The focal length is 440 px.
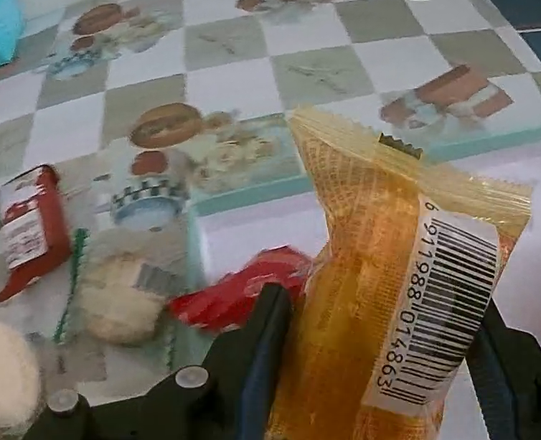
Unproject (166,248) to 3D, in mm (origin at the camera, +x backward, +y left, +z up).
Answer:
(-252, 61, -17)

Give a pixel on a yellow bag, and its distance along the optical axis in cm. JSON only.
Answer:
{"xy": [393, 334], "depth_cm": 9.0}

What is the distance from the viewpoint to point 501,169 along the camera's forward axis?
25.2cm

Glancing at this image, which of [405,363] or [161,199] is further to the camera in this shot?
[161,199]

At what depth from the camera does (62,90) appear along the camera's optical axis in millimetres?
329

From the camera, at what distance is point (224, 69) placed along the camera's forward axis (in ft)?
1.05

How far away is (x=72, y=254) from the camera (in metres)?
0.25

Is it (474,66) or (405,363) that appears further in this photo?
(474,66)

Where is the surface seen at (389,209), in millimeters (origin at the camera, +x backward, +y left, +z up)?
(-97, -27, 2)

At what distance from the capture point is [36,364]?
0.696 feet

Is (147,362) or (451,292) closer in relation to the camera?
(451,292)

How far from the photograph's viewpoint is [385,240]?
9.4 centimetres

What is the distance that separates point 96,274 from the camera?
0.23m

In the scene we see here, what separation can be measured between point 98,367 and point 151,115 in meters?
0.17

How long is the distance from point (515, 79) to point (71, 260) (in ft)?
1.13

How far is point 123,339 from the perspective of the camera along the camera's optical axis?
0.689ft

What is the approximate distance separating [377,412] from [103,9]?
425mm

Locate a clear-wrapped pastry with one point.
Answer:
[121,295]

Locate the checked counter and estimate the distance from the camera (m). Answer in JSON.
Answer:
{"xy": [257, 46], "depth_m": 0.331}

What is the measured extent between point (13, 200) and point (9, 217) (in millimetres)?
11

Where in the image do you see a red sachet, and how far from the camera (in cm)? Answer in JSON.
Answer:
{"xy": [28, 229], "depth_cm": 23.9}
